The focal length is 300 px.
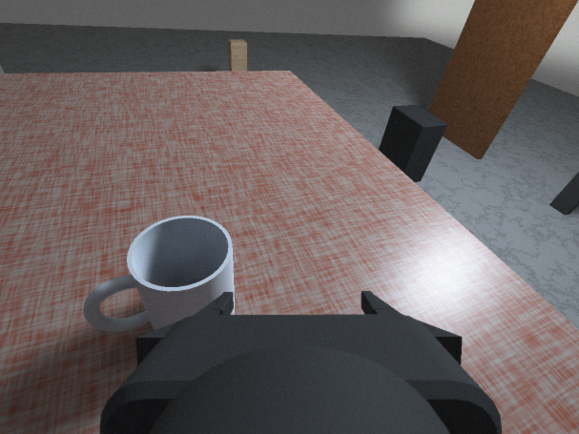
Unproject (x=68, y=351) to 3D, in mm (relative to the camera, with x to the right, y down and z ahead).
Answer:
(-179, 109, 243)

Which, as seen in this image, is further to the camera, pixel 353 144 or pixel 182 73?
pixel 182 73

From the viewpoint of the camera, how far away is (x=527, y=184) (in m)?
1.83

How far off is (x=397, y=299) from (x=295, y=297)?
108 mm

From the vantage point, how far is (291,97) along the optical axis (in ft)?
2.29

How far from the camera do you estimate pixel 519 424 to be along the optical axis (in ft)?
0.77

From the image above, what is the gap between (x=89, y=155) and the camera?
447 millimetres

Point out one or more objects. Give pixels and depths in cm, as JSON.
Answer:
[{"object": "mug", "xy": [170, 265], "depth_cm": 27.2}]

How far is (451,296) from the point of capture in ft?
1.05

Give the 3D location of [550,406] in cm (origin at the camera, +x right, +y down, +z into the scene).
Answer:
(21.8, 15.8, 24.8)

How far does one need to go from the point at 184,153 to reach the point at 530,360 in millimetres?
498

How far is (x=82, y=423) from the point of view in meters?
0.21

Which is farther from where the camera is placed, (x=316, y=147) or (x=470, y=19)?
(x=470, y=19)

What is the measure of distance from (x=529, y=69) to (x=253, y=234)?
80.51 inches

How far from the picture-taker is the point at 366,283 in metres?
0.32

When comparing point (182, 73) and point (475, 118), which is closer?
point (182, 73)

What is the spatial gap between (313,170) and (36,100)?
53.4cm

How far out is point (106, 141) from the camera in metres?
0.48
